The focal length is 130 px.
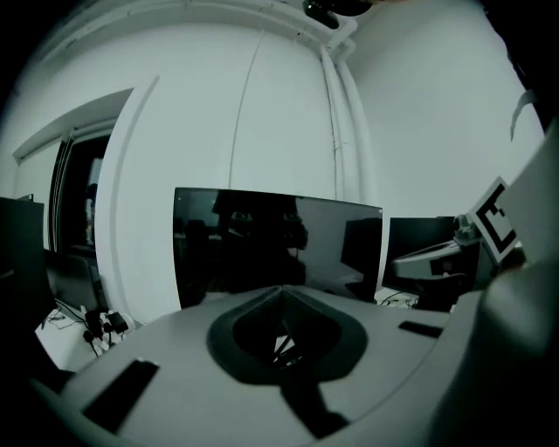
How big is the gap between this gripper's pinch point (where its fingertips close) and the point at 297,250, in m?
0.196

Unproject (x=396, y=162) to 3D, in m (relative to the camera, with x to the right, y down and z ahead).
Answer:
(0.754, -0.396, 0.645)

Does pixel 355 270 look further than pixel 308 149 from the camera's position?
No

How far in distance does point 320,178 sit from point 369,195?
0.314 metres

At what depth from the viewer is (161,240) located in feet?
1.186

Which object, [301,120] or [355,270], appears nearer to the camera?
[355,270]

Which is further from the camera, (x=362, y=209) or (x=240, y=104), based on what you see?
(x=240, y=104)

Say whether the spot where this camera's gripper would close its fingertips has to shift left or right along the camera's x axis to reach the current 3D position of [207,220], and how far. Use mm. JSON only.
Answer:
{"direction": "left", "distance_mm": 150}

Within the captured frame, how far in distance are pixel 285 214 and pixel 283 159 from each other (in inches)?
14.11

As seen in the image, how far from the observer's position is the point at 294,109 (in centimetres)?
56.7

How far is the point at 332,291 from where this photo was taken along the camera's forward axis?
1.113ft

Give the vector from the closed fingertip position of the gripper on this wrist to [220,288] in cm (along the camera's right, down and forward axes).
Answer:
(-13.3, 8.3, 13.5)

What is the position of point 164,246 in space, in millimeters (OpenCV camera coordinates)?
(-400, 80, 366)

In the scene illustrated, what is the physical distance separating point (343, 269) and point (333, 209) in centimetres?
17.7

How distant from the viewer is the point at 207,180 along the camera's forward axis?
0.427m

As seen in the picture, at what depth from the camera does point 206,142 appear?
1.378 ft

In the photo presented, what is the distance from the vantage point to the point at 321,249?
1.069 ft

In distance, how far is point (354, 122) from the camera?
0.688 m

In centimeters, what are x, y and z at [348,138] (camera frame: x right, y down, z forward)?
(43.5, -53.9, 69.0)

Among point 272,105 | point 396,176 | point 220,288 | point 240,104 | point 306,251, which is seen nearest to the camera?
point 220,288

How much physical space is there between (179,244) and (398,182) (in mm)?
1084

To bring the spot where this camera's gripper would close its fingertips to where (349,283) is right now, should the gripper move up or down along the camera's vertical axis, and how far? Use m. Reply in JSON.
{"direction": "down", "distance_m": 0.134}

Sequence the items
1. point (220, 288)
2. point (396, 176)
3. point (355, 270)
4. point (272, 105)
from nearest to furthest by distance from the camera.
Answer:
point (220, 288) → point (355, 270) → point (272, 105) → point (396, 176)

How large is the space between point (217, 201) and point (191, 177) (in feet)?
0.908

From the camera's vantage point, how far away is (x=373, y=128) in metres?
0.743

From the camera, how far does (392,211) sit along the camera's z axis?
2.278 feet

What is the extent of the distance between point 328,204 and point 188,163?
1.633 ft
